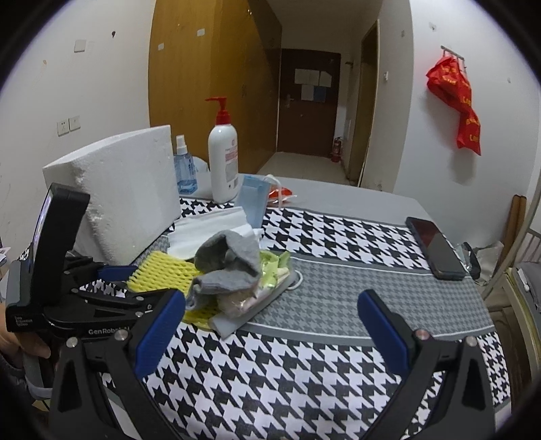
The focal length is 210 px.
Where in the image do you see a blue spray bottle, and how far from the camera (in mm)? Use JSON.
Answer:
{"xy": [184, 169], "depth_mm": 394}

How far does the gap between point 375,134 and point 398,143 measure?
565 mm

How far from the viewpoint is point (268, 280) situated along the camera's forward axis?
18.4cm

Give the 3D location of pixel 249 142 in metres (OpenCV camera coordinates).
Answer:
(-0.239, -0.983, 2.170)

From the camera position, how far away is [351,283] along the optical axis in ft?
0.751

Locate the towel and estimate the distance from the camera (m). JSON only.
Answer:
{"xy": [230, 267], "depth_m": 0.175}

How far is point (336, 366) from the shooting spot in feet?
0.480

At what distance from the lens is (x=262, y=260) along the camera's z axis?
19.8cm

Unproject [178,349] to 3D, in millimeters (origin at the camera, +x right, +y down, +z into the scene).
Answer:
(-85, 109, 153)

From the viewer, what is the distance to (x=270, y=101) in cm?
268.6

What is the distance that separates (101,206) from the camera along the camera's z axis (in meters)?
0.174

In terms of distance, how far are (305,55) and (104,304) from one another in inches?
156.83

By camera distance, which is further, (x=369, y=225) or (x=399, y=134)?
(x=399, y=134)

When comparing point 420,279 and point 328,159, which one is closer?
point 420,279

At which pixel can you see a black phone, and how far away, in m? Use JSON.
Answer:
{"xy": [436, 247], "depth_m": 0.269}

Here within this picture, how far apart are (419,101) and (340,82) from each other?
2.656m

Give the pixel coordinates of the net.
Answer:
(159,271)

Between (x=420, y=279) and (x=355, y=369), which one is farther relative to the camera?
(x=420, y=279)

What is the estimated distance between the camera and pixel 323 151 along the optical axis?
138.15 inches

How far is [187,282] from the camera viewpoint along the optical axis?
8.18 inches

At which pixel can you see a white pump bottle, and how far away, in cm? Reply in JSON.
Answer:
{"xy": [223, 159], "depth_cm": 33.7}

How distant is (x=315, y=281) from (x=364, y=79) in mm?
2711
